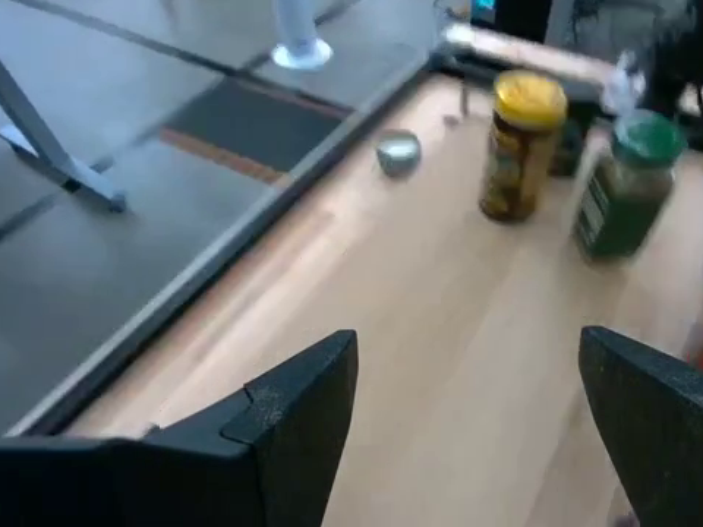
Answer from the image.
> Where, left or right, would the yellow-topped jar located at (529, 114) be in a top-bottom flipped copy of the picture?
Right.
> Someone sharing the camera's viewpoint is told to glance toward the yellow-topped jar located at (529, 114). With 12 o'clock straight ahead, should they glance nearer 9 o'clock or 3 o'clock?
3 o'clock.
